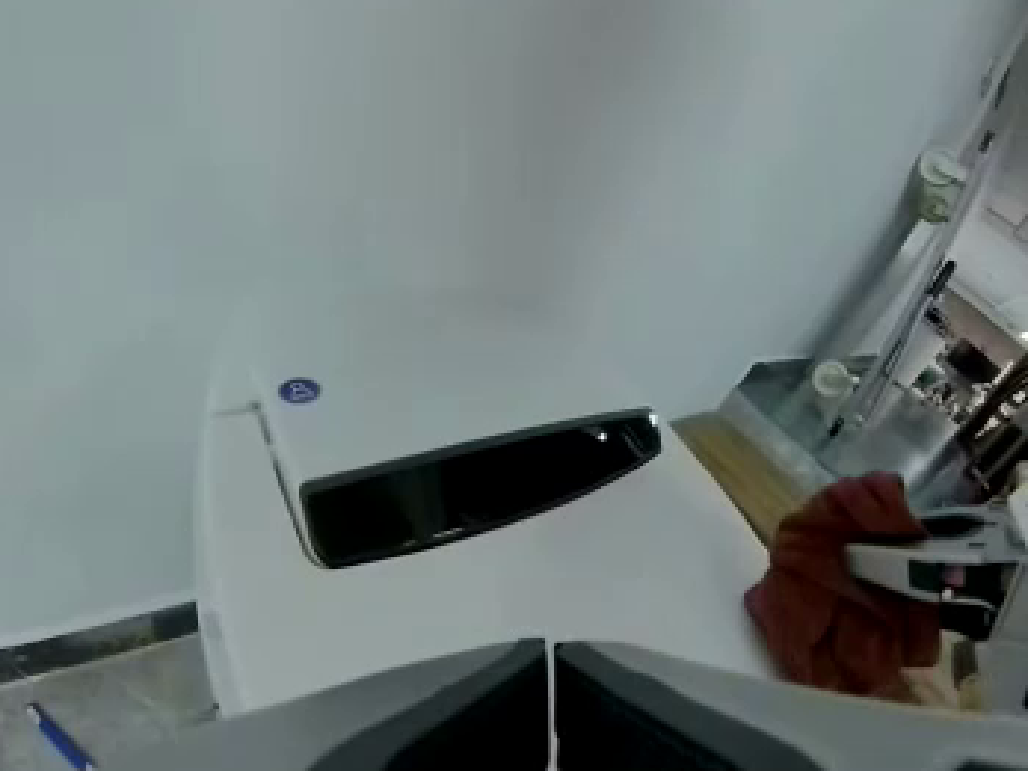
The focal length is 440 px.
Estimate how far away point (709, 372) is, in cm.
107.0
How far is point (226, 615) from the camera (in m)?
0.15
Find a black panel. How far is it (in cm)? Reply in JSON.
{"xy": [484, 484], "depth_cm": 25.0}
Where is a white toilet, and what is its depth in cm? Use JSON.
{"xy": [466, 567], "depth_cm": 22.4}
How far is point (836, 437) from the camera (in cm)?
138.5
